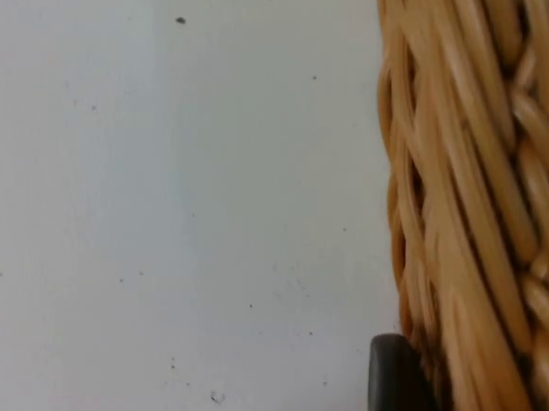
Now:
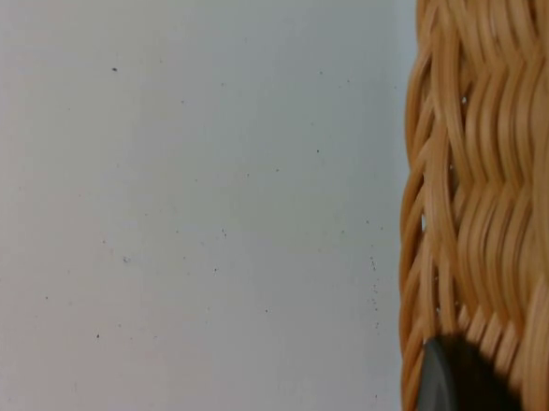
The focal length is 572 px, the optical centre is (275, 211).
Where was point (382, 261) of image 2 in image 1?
out of view
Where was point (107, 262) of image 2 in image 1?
[189, 399]
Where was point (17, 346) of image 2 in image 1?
out of view
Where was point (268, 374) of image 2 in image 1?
out of view
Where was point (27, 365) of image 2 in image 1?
out of view
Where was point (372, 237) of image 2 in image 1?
out of view
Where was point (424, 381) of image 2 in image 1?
on the gripper
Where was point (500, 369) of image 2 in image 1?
on the gripper
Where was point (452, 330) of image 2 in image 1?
moved
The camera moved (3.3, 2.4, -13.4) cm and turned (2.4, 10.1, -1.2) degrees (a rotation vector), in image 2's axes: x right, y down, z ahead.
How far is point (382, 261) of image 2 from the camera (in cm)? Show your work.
Same point in image 1: out of view, so can't triangulate
Estimated depth ≈ 32.4 cm
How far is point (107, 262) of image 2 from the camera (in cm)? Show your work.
Same point in image 1: (189, 399)
Lens distortion: small
Without the rotation = (189, 399) rotated by (-2.4, -10.1, 1.2) degrees = (75, 432)
Disparity in y = 432 - 262 = 170 px
Pixels from centre = 432 - 211 = 221 px
Depth = (focal length × move down - pixels from centre × move ahead) / disparity = (572 × 2.4 - 221 × (-13.4)) / 170 = (1372.8 - (-2961.4)) / 170 = 4334.2 / 170 = 25.5 cm
